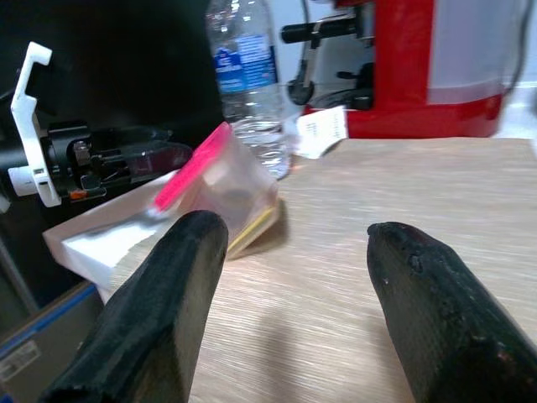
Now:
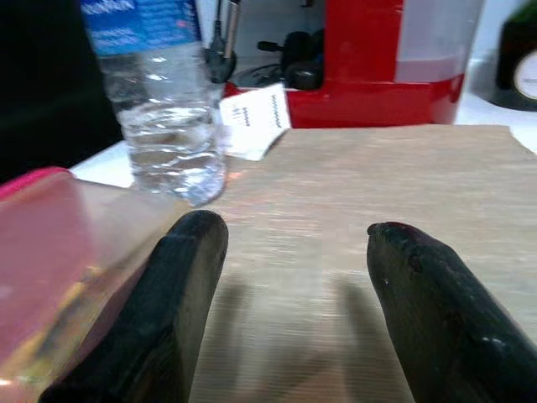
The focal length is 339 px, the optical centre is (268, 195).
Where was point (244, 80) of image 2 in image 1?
[319, 102]
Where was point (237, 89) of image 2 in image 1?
[311, 109]
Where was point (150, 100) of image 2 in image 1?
[246, 116]
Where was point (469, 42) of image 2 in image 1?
[498, 71]
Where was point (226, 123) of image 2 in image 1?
[300, 134]
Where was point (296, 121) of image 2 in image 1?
[352, 133]
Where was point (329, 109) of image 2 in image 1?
[378, 124]
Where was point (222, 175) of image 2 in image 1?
[287, 165]
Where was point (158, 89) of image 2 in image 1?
[251, 110]
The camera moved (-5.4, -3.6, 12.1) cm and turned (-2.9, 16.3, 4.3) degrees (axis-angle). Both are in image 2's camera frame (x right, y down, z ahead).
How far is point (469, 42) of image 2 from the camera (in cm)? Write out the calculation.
Match in image 1: (498, 71)
Lens distortion: small
With the camera's turn undone = (498, 71) rotated by (2.9, -16.3, -4.3) degrees = (371, 57)
Disparity in x = 371 - 469 = -98 px
Pixels from centre = 371 - 268 = 103 px
Depth = (focal length * move right - pixels from centre * move ahead) / disparity = (339 * (-5.4) - 103 * 12.1) / (-98) = (-1830.6 - 1246.3) / (-98) = -3076.9 / (-98) = 31.4 cm
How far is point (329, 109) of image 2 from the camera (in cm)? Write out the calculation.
Match in image 1: (378, 124)
Lens distortion: small
With the camera's turn undone = (378, 124) rotated by (2.9, -16.3, -4.3) degrees = (273, 105)
Disparity in x = 273 - 329 = -56 px
Pixels from centre = 273 - 268 = 5 px
Depth = (focal length * move right - pixels from centre * move ahead) / disparity = (339 * (-5.4) - 5 * 12.1) / (-56) = (-1830.6 - 60.5) / (-56) = -1891.1 / (-56) = 33.8 cm
